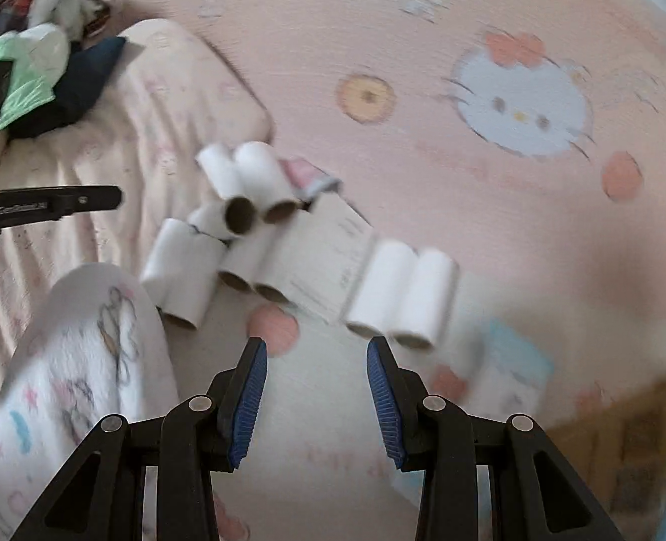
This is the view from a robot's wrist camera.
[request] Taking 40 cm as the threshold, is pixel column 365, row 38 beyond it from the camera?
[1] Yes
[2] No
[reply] 2
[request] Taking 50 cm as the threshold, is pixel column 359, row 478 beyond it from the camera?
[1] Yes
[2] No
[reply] 2
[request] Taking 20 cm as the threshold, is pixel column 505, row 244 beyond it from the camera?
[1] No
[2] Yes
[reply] 2
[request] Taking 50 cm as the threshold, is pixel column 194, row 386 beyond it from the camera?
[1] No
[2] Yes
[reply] 1
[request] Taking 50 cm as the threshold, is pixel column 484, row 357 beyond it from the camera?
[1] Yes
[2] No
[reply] 2
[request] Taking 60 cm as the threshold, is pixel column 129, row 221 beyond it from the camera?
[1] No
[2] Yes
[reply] 1
